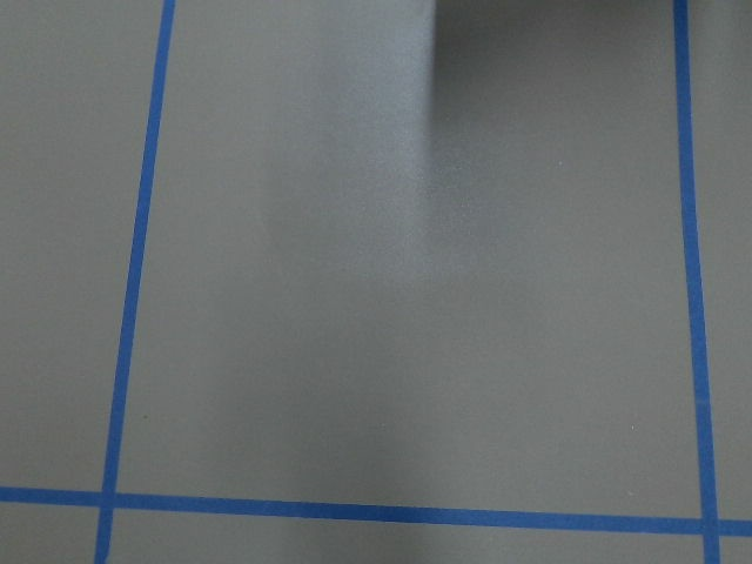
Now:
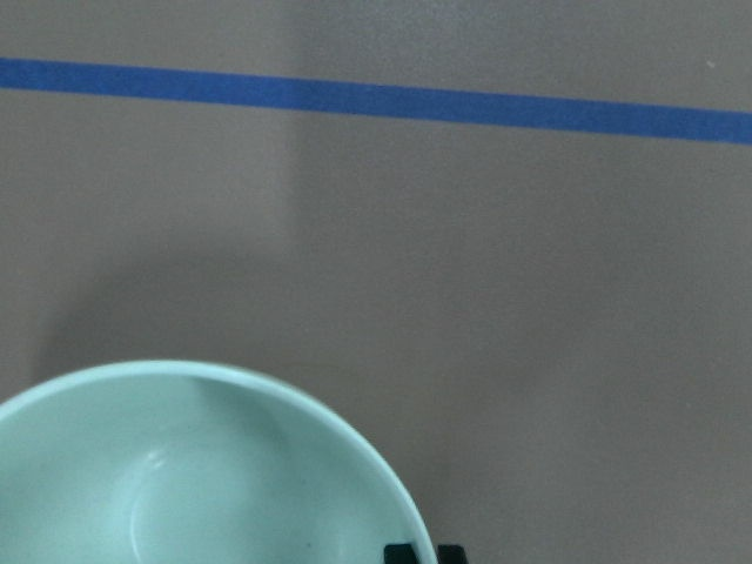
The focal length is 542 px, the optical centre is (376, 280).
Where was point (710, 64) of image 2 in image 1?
[629, 493]
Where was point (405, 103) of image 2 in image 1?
[481, 519]
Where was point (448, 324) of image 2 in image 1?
out of view
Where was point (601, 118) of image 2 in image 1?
[579, 523]
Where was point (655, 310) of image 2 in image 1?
out of view
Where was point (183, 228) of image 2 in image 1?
out of view
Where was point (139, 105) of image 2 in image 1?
[348, 524]
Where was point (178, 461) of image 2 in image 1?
out of view
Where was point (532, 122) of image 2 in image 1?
[545, 527]
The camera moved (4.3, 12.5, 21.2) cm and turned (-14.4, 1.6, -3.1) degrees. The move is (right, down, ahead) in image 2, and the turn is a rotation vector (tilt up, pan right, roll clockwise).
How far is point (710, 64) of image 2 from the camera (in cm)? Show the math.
Match in image 1: (629, 493)
Lens distortion: small
Without the rotation = (629, 493) rotated by (14.4, -1.6, 3.1) degrees = (588, 357)
Shift in y = 357 − 64 = 293 px
Pixels from centre = 357 − 280 = 77 px
Depth = (focal length × move down − pixels from centre × move ahead) / shift = (542 × 12.5 − 77 × 21.2) / 293 = (6775 − 1632.4) / 293 = 5142.6 / 293 = 17.6 cm
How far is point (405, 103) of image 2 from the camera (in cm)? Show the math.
Match in image 1: (481, 519)
Lens distortion: small
Without the rotation = (481, 519) rotated by (14.4, -1.6, 3.1) degrees = (450, 373)
Shift in y = 373 − 103 = 270 px
Pixels from centre = 373 − 280 = 93 px
Depth = (focal length × move down − pixels from centre × move ahead) / shift = (542 × 12.5 − 93 × 21.2) / 270 = (6775 − 1971.6) / 270 = 4803.4 / 270 = 17.8 cm
